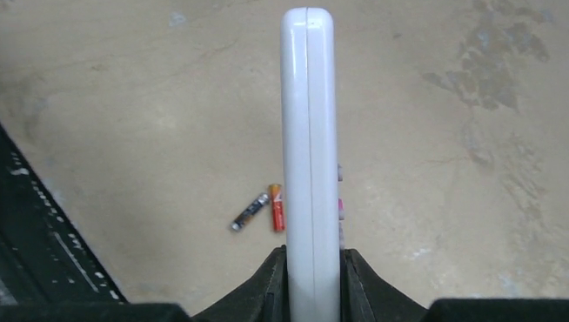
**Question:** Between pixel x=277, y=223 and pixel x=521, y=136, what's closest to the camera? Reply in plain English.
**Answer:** Of the two, pixel x=277, y=223 and pixel x=521, y=136, the one nearest the camera is pixel x=277, y=223.

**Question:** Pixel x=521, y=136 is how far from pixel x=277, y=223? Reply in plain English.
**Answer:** The distance separating pixel x=277, y=223 and pixel x=521, y=136 is roughly 29.1 cm.

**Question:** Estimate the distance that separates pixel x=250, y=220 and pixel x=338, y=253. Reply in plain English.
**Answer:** Pixel x=250, y=220 and pixel x=338, y=253 are 24.2 cm apart.

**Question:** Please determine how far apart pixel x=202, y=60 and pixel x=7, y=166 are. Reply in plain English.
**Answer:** distance from pixel x=202, y=60 to pixel x=7, y=166 is roughly 18.9 cm

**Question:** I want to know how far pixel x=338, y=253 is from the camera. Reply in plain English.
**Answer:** In camera coordinates, pixel x=338, y=253 has a depth of 11.2 cm.

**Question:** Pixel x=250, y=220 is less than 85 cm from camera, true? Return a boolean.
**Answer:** True

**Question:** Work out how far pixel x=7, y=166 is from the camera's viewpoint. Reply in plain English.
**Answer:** Measured from the camera, pixel x=7, y=166 is 33.8 cm away.

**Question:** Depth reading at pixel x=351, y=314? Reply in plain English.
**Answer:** The camera sees pixel x=351, y=314 at a depth of 7.2 cm.

